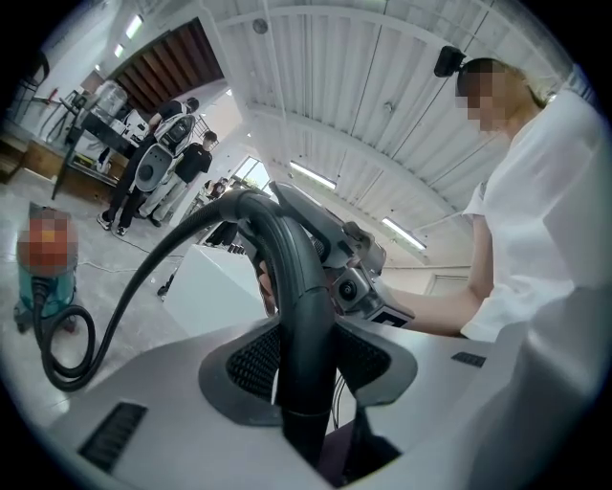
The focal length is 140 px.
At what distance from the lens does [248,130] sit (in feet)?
8.16

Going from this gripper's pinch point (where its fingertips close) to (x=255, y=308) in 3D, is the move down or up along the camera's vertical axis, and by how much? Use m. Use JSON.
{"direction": "down", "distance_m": 0.319}

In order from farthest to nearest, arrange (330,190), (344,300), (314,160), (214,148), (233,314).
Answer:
(330,190), (314,160), (214,148), (233,314), (344,300)

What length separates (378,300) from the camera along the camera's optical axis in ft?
0.40

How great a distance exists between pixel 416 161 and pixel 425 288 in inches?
131.10

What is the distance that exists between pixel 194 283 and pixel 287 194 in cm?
104.2

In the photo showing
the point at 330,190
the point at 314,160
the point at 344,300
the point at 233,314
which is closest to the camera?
the point at 344,300

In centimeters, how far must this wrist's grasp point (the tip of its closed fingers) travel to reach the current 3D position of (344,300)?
4.3

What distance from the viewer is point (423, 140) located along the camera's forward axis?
123.3cm

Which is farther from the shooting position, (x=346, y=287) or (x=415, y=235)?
(x=415, y=235)

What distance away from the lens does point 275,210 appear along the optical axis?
13.5 centimetres

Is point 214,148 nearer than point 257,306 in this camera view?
No

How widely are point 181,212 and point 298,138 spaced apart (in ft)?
9.07

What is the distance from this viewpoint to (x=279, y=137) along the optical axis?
273.6cm

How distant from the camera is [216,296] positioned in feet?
2.68

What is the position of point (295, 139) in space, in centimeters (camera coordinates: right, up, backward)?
(-18.9, 225.7, -260.8)

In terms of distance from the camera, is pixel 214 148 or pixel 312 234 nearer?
pixel 312 234

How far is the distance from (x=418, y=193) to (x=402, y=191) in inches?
16.83

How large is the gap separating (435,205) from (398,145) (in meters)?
1.08

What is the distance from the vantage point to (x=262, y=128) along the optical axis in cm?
268.2

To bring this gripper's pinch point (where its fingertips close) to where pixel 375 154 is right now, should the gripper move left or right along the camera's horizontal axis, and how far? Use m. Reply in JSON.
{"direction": "right", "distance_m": 1.050}

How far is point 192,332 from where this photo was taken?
786 millimetres

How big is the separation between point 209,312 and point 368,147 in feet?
8.93

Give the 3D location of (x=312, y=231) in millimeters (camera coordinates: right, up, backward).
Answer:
(7, 16, -145)

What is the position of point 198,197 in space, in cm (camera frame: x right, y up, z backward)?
(-234.1, 109.6, -267.4)

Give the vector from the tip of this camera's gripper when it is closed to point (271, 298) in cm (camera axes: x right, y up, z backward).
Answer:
(-4.4, -0.1, -3.8)

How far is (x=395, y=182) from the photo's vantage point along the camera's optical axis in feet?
7.08
